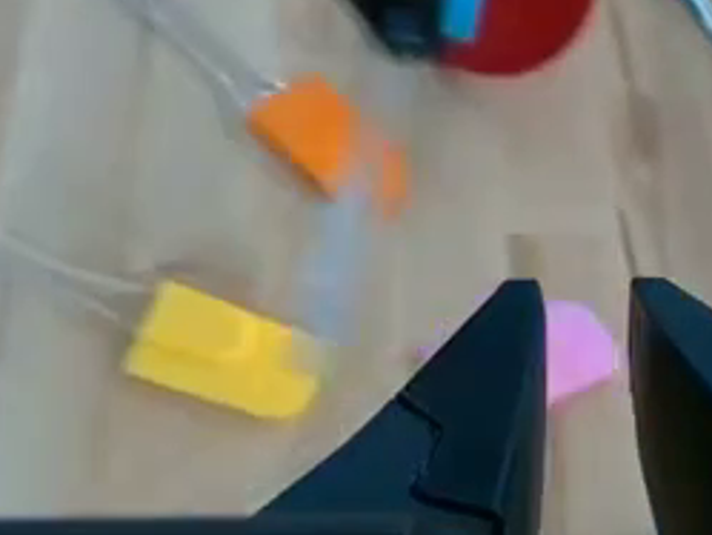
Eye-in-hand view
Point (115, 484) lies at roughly 12 inches from the camera.
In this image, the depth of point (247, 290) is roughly 13 inches.
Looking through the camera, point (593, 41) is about 15 inches away.
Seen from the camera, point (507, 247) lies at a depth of 13 inches.
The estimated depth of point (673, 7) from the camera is 15 inches.
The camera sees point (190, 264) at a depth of 13 inches.
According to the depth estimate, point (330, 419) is 12 inches from the camera.
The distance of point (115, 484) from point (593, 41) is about 10 inches.
